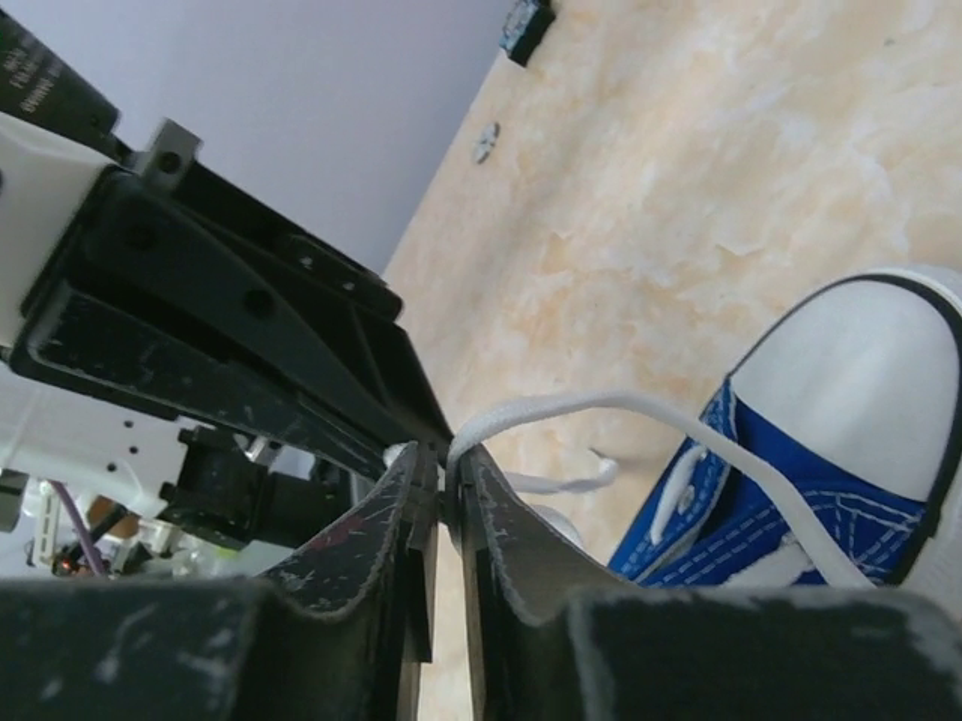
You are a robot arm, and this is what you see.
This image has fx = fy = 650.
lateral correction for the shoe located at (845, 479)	right
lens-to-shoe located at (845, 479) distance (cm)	15
